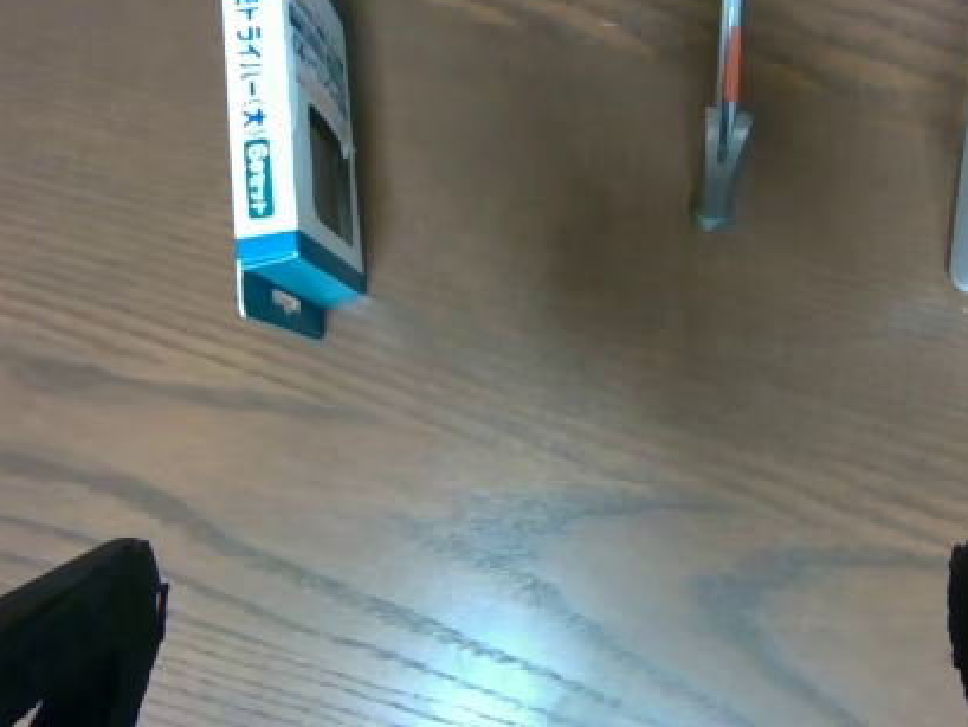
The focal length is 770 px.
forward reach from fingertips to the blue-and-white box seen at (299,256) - 16.0 cm.
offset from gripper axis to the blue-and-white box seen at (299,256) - Left by 8.8 cm and down by 2.5 cm.
